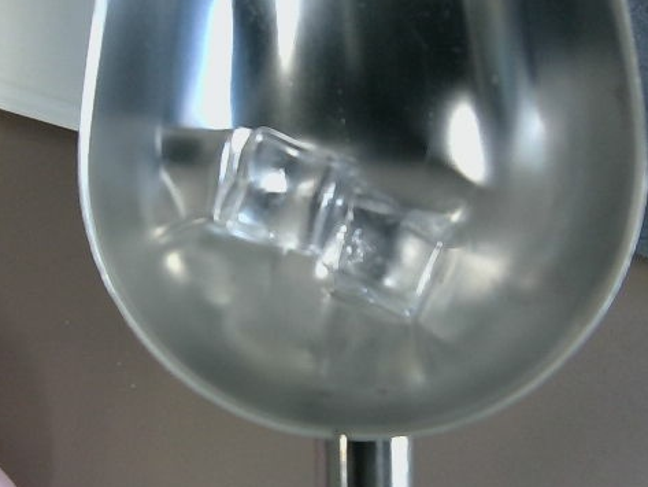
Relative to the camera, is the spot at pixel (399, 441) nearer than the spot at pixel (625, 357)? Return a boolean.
true
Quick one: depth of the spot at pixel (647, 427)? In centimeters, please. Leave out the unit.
38.4
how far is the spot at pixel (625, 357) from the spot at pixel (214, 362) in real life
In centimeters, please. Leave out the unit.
28.6
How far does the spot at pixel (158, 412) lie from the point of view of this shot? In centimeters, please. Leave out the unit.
34.6
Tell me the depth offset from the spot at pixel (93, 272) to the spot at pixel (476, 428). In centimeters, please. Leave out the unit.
4.9
